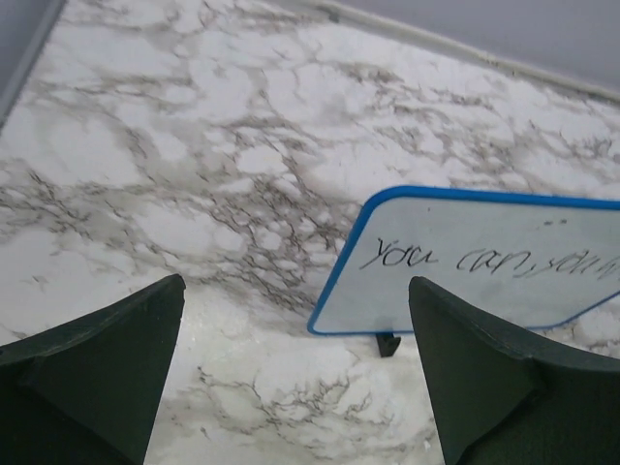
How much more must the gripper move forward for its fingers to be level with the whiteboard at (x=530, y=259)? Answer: 92 millimetres.
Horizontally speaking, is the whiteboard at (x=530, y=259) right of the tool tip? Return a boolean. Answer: True
